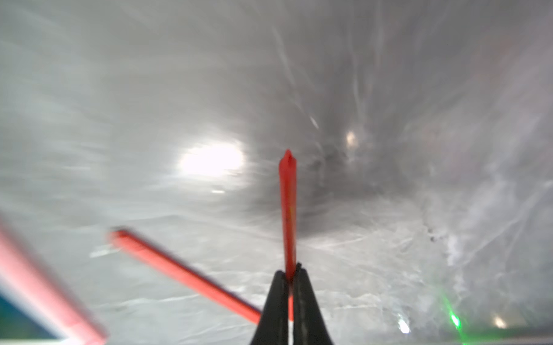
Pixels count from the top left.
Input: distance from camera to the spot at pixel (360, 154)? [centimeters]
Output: 8.6 centimeters.
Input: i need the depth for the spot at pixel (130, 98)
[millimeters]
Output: 78 millimeters.
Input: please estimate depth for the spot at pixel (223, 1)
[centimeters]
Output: 6.2 centimeters.
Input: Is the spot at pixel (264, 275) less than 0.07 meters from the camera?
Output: No.
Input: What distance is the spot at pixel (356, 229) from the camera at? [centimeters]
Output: 10.7 centimeters.
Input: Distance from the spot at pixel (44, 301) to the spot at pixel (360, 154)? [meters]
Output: 0.217 meters.
